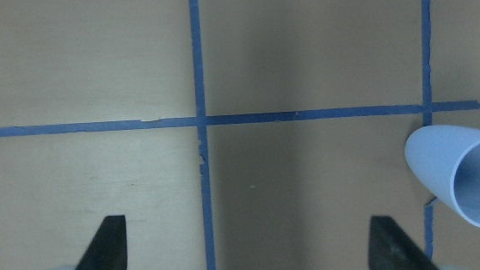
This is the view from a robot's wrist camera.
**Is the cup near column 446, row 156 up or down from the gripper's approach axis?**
down

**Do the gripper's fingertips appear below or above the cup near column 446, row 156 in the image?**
below

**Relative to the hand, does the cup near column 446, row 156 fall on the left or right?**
right

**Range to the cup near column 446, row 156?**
34.2 cm

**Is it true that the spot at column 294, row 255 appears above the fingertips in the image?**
no

